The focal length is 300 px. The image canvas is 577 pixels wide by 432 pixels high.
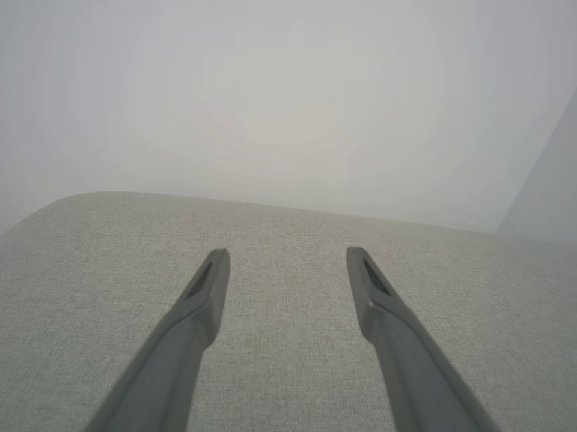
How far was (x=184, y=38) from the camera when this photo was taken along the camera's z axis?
20.95 inches

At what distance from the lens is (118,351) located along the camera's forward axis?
0.23 metres

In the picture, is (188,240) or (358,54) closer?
(188,240)

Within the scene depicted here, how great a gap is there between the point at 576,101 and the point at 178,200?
87.4 centimetres

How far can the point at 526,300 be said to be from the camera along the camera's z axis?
349 millimetres

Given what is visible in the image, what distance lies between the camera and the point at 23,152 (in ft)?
2.07

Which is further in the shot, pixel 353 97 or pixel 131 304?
pixel 353 97

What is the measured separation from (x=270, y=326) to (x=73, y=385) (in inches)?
5.88

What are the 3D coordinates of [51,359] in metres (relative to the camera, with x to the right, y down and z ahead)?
(-0.175, 0.107, 0.217)

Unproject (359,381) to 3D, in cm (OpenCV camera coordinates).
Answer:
(5.7, 13.2, 23.4)

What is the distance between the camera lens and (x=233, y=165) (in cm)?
66.5

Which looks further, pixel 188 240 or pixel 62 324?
pixel 188 240

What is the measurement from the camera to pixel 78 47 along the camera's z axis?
0.53m

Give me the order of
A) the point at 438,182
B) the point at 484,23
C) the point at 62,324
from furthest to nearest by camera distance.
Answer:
the point at 438,182 > the point at 484,23 > the point at 62,324

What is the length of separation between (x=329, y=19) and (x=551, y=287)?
0.56 metres

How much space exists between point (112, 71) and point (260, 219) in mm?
431

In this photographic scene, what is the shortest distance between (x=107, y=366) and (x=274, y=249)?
205 millimetres

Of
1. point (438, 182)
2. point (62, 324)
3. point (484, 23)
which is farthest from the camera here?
point (438, 182)

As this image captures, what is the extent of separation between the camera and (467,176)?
0.70 m

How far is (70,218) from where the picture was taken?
40.1cm

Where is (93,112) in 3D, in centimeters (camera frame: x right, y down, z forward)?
(-40.1, -21.5, 59.4)

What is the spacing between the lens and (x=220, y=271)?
0.304 feet

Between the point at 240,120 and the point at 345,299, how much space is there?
45.5 cm
